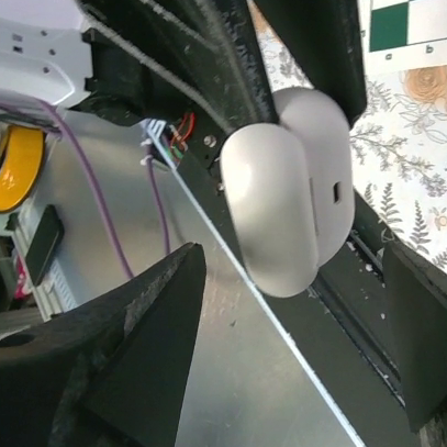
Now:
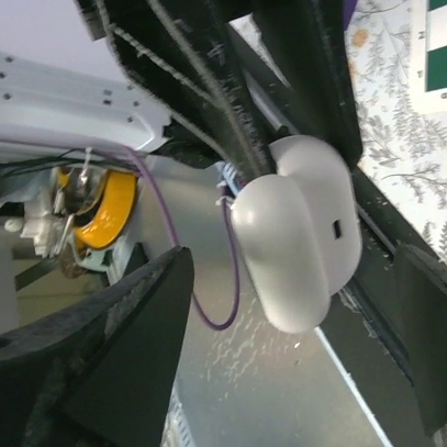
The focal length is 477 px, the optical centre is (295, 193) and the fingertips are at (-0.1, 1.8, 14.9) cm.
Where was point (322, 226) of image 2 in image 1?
[320, 189]
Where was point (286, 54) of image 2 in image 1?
out of view
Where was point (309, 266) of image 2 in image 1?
[300, 231]
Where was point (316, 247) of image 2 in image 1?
[310, 211]
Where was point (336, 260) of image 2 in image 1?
[330, 227]
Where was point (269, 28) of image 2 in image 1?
out of view
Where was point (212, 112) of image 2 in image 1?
[198, 55]
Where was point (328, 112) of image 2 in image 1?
[332, 60]
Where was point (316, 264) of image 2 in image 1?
[308, 229]
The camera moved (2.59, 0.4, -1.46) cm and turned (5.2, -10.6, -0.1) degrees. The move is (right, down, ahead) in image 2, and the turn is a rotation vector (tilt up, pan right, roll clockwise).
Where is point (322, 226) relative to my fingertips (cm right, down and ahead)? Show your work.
Same point in image 1: (320, 189)
Lens distortion: small
Without the rotation = (320, 189) rotated by (-5.2, 10.6, 0.1) degrees = (411, 233)
Parallax in x = 411 - 322 = 89 px
Pixels from centre = 411 - 295 = 116 px
Depth = (focal length × move right - pixels from centre × move ahead) / parallax = (477 × 2.59 - 116 × (-1.46)) / 89 = (1235.43 - (-169.36)) / 89 = 1404.79 / 89 = 15.8 cm
Right of the camera = (x - centre x) × depth / focal length = (322 - 295) × 15.8 / 477 = 0.9 cm
Down from the camera = (y - centre y) × depth / focal length = (226 - 193) × 15.8 / 477 = 1.1 cm
From the fingertips = (right, down, depth) - fingertips = (0.9, 1.1, 15.8) - (-0.1, 1.8, 14.9) = (1.0, -0.7, 0.9) cm
Would the fingertips close on that exact spot? maybe
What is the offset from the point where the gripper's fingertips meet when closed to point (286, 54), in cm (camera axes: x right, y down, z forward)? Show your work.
Same point in image 1: out of view, so can't triangulate
Depth by eye ≈ 16.8 cm
Right of the camera = (x - centre x) × depth / focal length = (286 - 295) × 16.8 / 477 = -0.3 cm
Down from the camera = (y - centre y) × depth / focal length = (54 - 193) × 16.8 / 477 = -4.9 cm
From the fingertips = (right, down, depth) - fingertips = (-0.3, -4.9, 16.8) - (-0.1, 1.8, 14.9) = (-0.2, -6.7, 1.9) cm
Would the fingertips close on that exact spot? no
